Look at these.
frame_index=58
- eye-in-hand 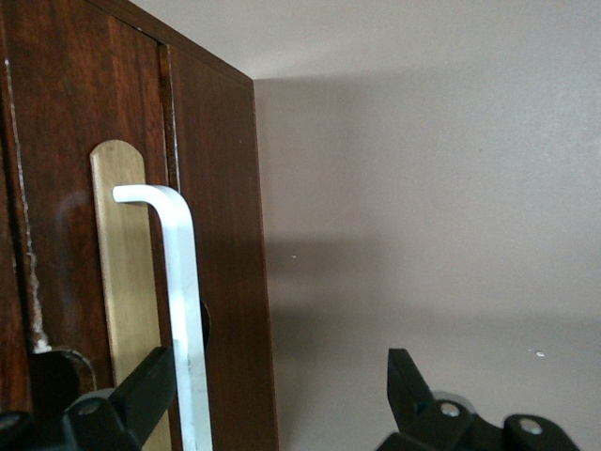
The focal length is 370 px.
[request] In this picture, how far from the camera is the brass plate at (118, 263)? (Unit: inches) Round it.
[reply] about 6 in
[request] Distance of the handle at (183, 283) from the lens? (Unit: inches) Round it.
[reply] about 6 in
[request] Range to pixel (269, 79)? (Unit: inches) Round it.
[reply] about 12 in
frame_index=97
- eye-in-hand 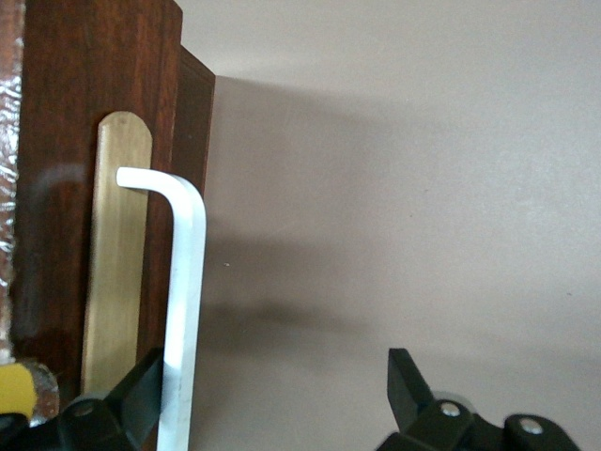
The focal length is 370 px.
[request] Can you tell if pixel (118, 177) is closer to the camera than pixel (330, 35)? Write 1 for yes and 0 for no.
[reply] 1
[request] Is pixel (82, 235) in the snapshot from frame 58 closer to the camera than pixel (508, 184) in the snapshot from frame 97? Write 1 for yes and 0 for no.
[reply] 1
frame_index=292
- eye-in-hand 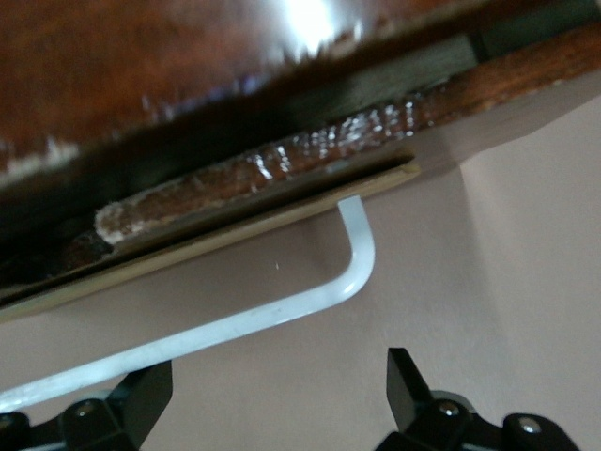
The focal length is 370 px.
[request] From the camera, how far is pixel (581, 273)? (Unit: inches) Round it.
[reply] about 10 in
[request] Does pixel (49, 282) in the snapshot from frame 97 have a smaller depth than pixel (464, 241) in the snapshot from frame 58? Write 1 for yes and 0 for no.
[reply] 1
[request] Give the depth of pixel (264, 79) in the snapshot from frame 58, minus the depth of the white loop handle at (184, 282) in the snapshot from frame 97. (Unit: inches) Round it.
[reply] 7 in
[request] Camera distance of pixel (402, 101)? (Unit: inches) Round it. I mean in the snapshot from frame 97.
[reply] about 10 in
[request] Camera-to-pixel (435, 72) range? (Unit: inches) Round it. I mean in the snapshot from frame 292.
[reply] about 3 in
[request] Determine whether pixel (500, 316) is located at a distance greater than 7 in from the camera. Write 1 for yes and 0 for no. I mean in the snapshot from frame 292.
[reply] 1
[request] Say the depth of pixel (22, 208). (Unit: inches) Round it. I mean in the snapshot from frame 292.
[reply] about 3 in
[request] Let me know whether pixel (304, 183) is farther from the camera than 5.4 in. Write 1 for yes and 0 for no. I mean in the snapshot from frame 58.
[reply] 1
